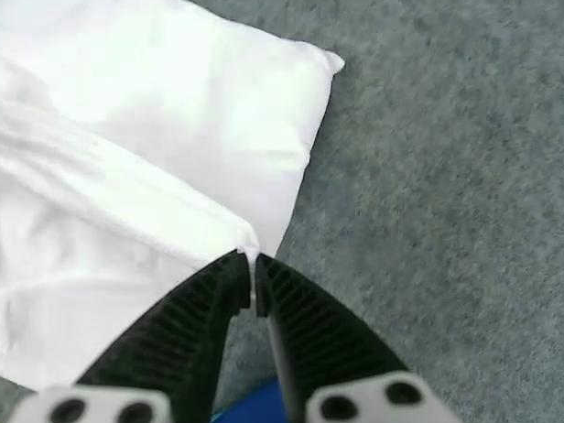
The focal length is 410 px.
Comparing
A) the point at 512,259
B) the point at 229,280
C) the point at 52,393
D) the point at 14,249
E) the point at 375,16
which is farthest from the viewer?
the point at 512,259

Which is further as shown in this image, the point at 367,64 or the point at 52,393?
the point at 367,64

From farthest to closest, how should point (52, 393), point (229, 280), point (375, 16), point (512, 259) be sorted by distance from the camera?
point (512, 259) > point (375, 16) > point (229, 280) > point (52, 393)

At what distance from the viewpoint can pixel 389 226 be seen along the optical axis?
0.283 m

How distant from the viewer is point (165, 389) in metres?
0.079

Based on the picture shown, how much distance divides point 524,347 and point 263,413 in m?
0.214

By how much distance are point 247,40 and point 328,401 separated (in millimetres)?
215

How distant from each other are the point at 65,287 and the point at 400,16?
0.836ft

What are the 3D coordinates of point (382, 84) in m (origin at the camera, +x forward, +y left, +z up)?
(0.268, -0.065, 0.082)

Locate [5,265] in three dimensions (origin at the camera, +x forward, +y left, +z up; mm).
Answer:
(214, 143, -28)

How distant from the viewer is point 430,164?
0.285m

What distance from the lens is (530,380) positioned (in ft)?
1.096

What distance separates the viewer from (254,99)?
0.241 m

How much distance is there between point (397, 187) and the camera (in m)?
0.281

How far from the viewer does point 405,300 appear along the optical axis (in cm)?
29.6

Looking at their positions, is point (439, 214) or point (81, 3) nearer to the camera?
point (81, 3)

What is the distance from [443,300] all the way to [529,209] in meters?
0.094

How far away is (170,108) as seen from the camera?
22.7cm

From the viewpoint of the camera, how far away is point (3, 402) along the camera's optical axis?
23.9 centimetres

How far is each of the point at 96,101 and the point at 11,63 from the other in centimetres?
4.7

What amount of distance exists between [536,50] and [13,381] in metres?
0.385

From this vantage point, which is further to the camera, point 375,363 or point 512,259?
point 512,259

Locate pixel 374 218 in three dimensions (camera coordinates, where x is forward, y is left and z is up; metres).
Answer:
(0.279, -0.062, -0.005)
